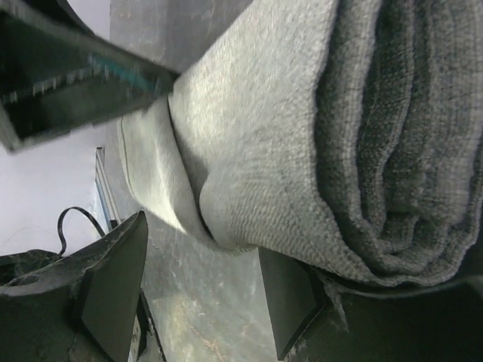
Prompt: Are my finger tips less than 10 centimetres off from the grey napkin seen at [308, 154]? (yes/no)
Response: Yes.

